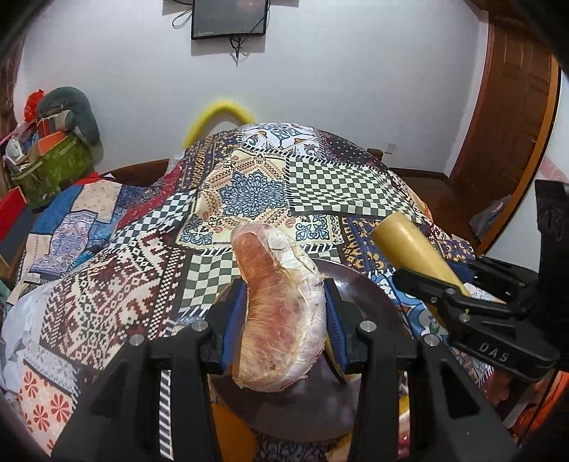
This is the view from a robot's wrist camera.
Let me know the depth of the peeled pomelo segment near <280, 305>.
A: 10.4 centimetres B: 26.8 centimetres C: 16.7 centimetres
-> A
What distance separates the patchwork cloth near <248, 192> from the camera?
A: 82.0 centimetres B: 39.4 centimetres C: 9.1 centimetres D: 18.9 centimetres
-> B
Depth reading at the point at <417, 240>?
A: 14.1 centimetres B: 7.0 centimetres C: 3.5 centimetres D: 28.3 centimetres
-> A
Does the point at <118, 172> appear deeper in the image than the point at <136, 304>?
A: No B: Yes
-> B
